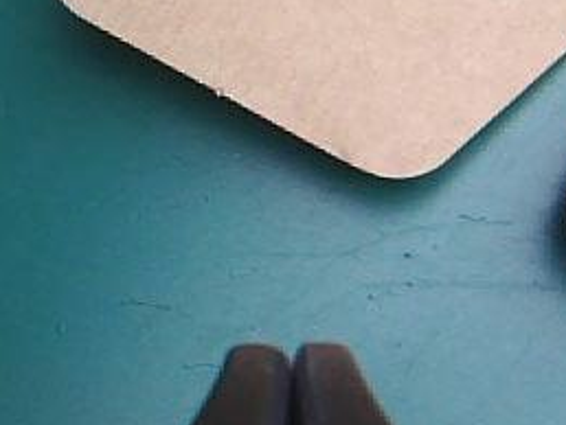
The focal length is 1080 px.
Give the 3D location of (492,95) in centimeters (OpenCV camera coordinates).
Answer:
(5.9, -3.3, 30.5)

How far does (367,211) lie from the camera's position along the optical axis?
0.309 meters

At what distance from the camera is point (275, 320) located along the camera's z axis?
0.304 metres

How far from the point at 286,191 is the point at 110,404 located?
7.7cm

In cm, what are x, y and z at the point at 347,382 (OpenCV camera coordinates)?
(0.6, 1.7, 10.9)

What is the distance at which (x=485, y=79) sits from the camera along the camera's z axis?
30.6 cm

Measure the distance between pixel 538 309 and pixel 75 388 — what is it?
0.424 ft

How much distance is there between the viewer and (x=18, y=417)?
304 millimetres

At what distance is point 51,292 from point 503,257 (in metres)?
0.128

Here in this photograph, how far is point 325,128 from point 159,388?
86 millimetres

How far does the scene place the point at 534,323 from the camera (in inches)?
11.77

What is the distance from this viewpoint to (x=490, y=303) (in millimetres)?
301

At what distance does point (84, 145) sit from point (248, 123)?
1.94 inches

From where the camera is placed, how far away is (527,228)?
305mm

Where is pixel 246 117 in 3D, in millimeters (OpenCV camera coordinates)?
(-11, -28, 318)

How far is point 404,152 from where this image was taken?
0.985ft

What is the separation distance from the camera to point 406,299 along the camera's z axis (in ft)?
0.993
